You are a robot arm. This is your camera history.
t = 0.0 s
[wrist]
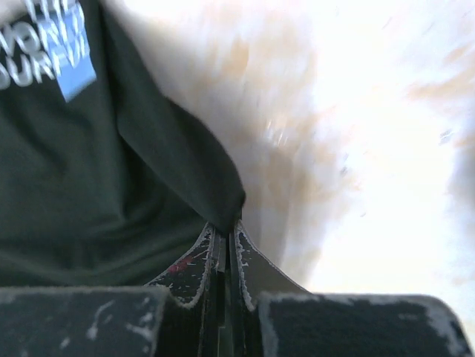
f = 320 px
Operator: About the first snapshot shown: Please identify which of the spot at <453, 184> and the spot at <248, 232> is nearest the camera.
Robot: The spot at <453, 184>
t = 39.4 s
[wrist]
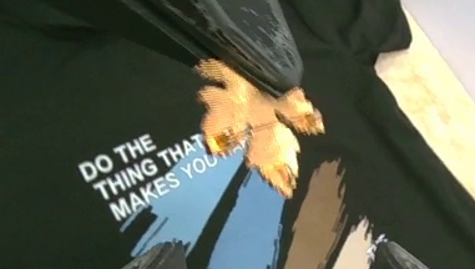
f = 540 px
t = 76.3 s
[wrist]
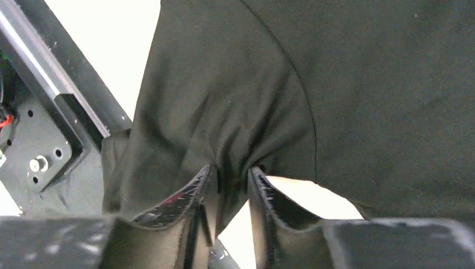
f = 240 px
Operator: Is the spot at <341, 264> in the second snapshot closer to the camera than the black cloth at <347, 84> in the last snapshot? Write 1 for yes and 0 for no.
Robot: 0
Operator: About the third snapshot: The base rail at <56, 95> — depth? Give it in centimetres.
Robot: 19.6 cm
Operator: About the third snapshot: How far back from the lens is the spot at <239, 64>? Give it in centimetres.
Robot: 13.8 cm
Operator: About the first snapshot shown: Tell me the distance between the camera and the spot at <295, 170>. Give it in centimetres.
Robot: 18.7 cm
